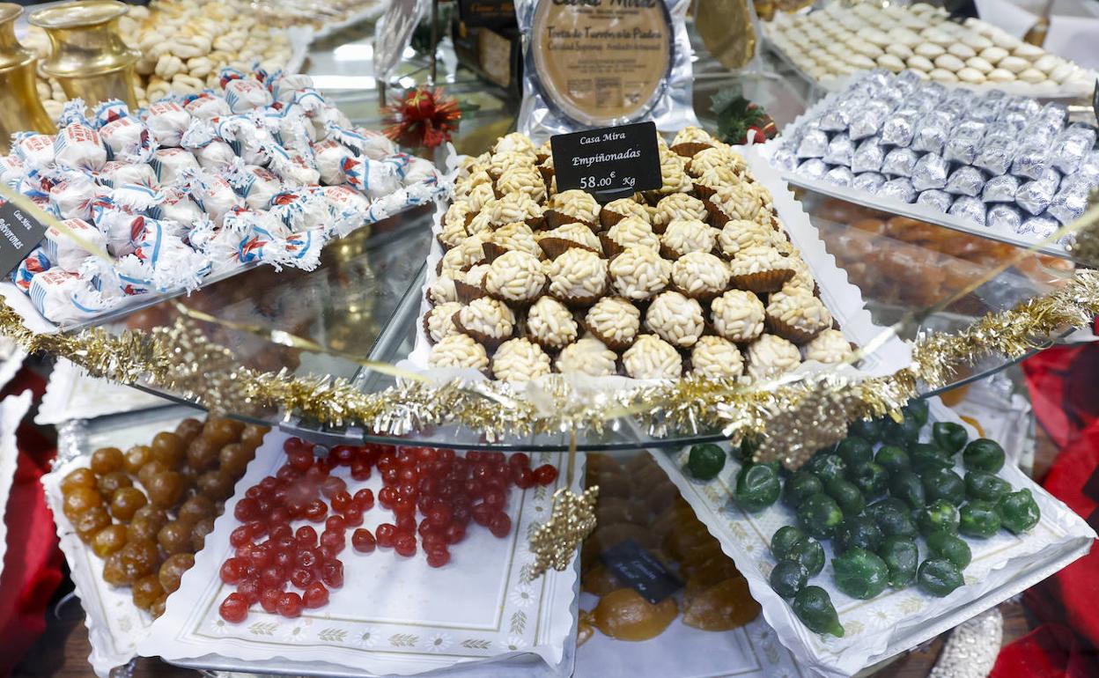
distance from the gold glitter ornament seen at x=564, y=528 to the amber candied fruit seen at x=633, y=615 is roughly 19 centimeters
The distance between the lens and the amber candied fruit seen at x=633, y=615 is 77 centimeters.
Looking at the spot at x=239, y=224 and the gold glitter ornament seen at x=564, y=528, the camera sits closer to the gold glitter ornament seen at x=564, y=528.
The distance between the lens and the small black label card seen at x=608, y=160 is 82 centimeters.
